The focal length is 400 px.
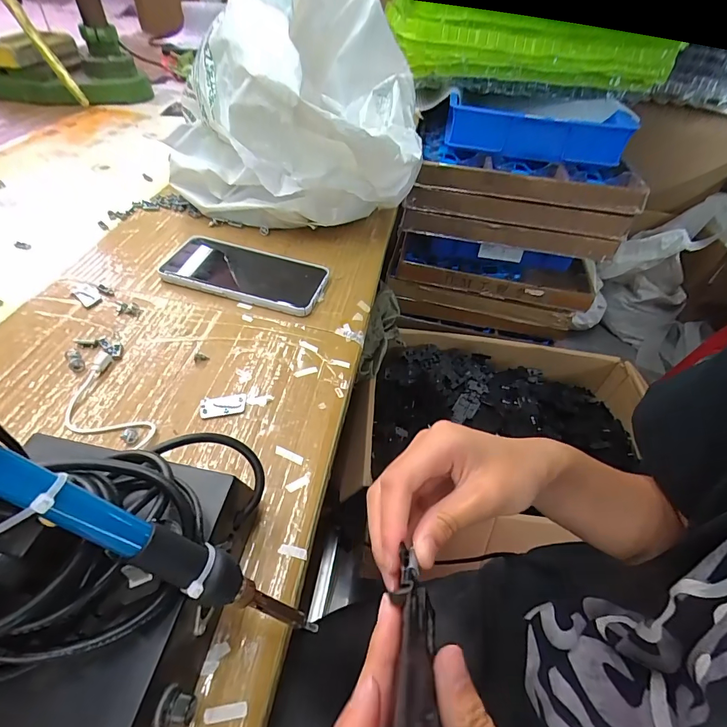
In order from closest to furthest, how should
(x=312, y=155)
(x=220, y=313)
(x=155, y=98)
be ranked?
(x=220, y=313), (x=312, y=155), (x=155, y=98)

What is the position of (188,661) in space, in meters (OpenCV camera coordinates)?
(-0.092, 0.156, 0.209)

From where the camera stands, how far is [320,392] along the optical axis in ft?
1.12

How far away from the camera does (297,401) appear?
13.12 inches

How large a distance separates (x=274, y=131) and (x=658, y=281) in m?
1.65

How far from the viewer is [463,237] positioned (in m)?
0.88

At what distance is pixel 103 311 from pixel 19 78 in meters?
0.67

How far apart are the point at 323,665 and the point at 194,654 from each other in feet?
0.85

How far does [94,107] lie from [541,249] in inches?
35.92

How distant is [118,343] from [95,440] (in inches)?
3.81

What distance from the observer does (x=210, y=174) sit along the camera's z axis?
1.510ft

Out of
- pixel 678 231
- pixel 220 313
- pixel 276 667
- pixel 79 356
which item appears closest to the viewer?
pixel 276 667

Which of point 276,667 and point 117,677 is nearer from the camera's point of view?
point 117,677

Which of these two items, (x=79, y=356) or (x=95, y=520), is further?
(x=79, y=356)

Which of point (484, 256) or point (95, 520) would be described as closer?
point (95, 520)

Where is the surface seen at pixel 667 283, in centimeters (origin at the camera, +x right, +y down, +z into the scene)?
(116.1, -30.6, 151.8)

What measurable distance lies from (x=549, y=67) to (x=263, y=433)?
100.8 centimetres

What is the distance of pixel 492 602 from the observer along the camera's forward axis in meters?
0.39

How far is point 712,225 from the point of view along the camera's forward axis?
1469 millimetres

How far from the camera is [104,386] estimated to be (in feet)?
1.06

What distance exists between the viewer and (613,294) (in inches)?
62.90

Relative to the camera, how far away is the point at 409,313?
1035 mm

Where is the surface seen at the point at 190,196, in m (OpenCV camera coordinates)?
(-0.211, -0.204, 0.486)
